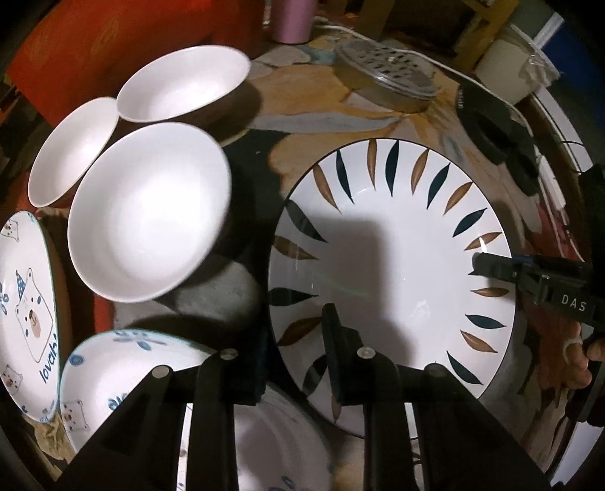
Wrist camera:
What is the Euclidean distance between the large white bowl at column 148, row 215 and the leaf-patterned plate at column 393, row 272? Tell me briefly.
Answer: About 16.9 cm apart.
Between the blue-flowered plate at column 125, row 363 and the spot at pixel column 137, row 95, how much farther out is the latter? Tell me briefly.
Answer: Looks like 2.5 cm.
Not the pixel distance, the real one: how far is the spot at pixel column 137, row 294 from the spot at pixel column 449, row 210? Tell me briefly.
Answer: Close to 21.5 cm.
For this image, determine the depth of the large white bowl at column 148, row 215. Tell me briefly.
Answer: Close to 12.8 cm.
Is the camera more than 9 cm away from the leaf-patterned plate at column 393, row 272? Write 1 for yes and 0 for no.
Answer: 1
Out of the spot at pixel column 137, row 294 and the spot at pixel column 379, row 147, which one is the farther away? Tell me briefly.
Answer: The spot at pixel column 379, row 147, I'd say.
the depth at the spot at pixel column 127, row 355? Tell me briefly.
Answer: Approximately 10.1 cm.
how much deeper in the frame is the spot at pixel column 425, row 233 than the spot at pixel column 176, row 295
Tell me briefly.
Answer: by 2.5 cm
